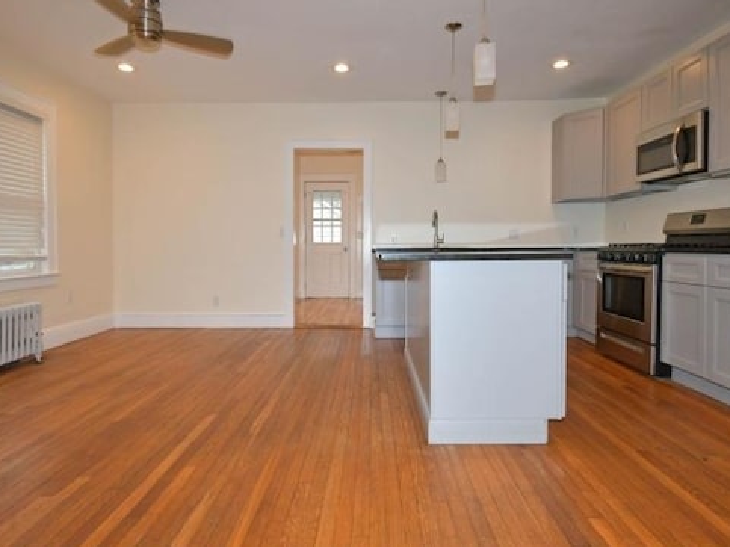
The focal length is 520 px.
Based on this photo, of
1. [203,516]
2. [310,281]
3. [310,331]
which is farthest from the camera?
[310,281]

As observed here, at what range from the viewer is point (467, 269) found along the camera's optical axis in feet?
7.81

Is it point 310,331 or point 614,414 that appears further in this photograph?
point 310,331

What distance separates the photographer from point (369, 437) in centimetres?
246

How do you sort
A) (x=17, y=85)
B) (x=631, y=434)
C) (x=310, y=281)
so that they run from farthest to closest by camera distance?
(x=310, y=281) → (x=17, y=85) → (x=631, y=434)

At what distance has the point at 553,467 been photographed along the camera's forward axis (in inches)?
83.0

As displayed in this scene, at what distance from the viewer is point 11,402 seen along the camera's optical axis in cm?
306

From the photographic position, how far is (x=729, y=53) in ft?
11.0

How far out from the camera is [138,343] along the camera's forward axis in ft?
16.2

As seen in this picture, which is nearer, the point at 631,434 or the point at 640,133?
the point at 631,434

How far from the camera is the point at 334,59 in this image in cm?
447

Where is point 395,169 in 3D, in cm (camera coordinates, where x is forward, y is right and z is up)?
(582, 34, 115)

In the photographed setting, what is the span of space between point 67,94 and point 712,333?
18.6 feet

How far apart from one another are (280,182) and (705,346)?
171 inches

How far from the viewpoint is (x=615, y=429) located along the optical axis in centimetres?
256

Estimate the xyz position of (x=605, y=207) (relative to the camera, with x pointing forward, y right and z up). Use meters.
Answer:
(5.66, 2.64, 0.72)

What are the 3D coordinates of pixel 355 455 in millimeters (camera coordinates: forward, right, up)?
(2245, -39, -793)

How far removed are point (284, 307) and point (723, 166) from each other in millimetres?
4261

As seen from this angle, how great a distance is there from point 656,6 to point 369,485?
3.57 metres

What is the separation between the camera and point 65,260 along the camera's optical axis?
16.4 feet

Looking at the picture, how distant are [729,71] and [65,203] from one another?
5.49 metres

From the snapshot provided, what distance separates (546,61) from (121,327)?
202 inches

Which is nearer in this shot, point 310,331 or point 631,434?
point 631,434
